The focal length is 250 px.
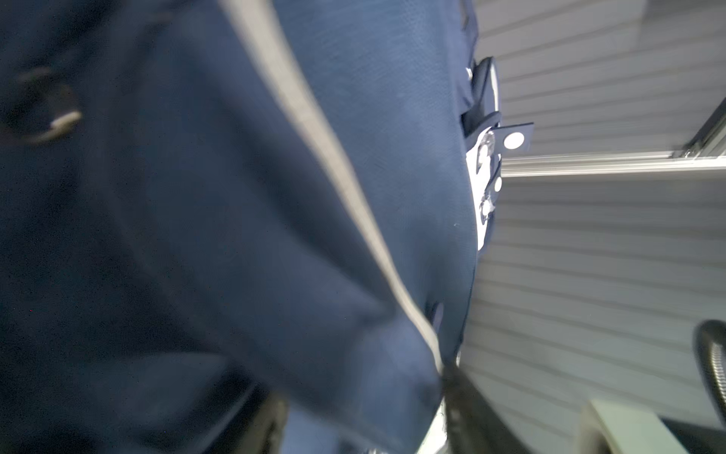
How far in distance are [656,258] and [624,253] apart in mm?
52

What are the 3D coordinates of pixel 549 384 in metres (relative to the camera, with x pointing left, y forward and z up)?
(-0.439, 0.601, -0.348)

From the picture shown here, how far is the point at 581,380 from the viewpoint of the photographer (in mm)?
574

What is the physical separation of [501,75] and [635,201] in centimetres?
45.3

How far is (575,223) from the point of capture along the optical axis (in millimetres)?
672

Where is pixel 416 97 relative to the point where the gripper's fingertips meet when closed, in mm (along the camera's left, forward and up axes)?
(-21, 0, 96)

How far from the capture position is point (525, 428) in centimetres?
60.0

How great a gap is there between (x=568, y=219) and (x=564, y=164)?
150 mm

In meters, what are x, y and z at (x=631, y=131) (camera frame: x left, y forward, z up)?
(-0.615, 0.583, 0.204)

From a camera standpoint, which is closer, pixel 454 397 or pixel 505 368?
pixel 454 397

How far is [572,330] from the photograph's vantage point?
1.995ft

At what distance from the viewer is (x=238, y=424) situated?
0.065 m

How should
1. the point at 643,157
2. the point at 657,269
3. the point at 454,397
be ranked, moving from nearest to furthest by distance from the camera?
the point at 454,397 → the point at 657,269 → the point at 643,157

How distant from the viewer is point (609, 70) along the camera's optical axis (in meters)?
0.474

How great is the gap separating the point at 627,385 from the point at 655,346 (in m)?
0.095

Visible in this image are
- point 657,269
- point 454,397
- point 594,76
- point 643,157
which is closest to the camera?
point 454,397

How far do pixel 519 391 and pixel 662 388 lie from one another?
256 mm

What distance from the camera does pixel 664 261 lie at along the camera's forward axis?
0.563 meters

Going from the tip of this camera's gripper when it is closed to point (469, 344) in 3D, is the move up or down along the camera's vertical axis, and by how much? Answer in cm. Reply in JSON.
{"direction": "down", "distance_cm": 25.8}

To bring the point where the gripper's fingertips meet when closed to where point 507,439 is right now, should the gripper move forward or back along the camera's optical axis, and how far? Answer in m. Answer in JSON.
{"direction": "back", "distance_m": 0.034}

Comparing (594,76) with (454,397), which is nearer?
(454,397)

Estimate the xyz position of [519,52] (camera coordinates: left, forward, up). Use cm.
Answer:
(-29.8, 48.5, 31.2)

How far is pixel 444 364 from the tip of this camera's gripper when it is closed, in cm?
3.0

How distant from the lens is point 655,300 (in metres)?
0.551

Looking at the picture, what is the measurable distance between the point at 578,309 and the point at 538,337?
11.2 centimetres

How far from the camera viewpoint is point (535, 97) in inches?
22.36

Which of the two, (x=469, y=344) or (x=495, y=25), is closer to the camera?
(x=495, y=25)
